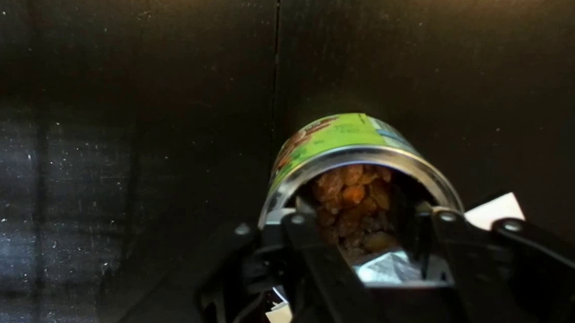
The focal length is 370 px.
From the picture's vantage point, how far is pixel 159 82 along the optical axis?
0.20 metres

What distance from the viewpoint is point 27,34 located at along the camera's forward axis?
192 millimetres

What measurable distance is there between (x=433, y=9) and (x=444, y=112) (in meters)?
0.05

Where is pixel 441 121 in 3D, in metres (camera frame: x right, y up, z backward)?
(0.081, 0.021, -0.196)

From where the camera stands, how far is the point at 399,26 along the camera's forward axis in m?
0.18

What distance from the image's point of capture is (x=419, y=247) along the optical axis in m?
0.14

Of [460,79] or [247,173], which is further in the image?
[247,173]

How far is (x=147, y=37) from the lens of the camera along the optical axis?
0.19 meters

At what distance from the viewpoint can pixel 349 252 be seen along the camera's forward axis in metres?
0.17

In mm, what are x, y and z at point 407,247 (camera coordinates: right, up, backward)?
(48, -34, -150)

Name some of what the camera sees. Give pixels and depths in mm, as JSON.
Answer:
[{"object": "can", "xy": [347, 136], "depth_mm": 157}]

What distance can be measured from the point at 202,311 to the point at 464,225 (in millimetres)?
87

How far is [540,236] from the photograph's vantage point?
11.4 cm

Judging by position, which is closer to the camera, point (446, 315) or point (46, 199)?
point (446, 315)

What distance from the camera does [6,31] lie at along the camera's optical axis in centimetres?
19.2

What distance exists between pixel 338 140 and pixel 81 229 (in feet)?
0.58

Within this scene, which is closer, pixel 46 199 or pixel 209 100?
pixel 209 100

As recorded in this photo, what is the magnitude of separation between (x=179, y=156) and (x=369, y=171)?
0.11 m
